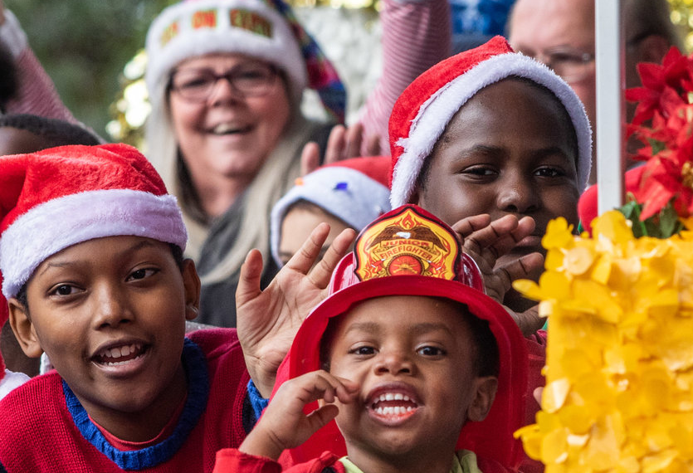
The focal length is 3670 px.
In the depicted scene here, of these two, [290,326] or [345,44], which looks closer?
[290,326]

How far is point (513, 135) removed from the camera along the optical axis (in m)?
6.12

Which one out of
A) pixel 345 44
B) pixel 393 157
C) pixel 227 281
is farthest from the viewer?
pixel 345 44

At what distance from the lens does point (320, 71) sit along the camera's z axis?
31.2ft

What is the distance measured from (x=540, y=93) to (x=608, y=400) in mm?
2419

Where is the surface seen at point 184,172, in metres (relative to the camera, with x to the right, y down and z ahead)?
(-0.40, -0.16, 9.14)

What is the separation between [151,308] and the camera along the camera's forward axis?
560 cm

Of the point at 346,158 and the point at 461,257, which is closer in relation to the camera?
the point at 461,257

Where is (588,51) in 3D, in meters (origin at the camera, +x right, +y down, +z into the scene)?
(0.54, -0.41, 8.21)

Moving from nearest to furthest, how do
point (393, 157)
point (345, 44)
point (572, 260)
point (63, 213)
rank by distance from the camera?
point (572, 260)
point (63, 213)
point (393, 157)
point (345, 44)

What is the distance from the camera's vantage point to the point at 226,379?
5.94m

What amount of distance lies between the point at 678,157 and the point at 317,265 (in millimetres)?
1781

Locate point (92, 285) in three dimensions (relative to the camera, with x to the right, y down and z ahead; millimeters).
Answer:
(-388, 75, 5613)

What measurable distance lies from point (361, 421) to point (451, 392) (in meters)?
0.13

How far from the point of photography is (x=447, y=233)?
5.16m

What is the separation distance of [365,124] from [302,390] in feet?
13.6

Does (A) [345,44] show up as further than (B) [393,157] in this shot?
Yes

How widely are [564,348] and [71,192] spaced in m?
1.93

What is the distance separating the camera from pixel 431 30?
8540mm

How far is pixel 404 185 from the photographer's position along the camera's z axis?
6.28 metres

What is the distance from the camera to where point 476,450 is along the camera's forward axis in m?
5.65

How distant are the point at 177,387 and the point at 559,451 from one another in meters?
1.93

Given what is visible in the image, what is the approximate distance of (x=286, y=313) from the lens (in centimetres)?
575
